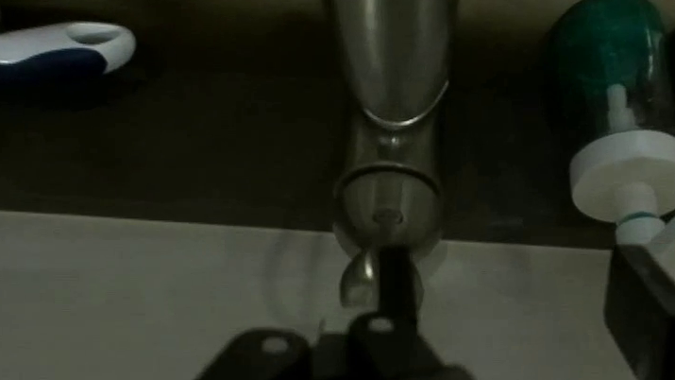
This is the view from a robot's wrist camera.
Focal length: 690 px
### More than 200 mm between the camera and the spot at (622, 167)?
yep

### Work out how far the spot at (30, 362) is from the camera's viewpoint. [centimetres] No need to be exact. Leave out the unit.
39

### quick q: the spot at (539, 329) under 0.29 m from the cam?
nope

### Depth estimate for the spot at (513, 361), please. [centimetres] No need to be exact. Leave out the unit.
38

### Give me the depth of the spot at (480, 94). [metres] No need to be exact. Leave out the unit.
0.45

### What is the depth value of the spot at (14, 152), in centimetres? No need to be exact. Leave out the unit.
45

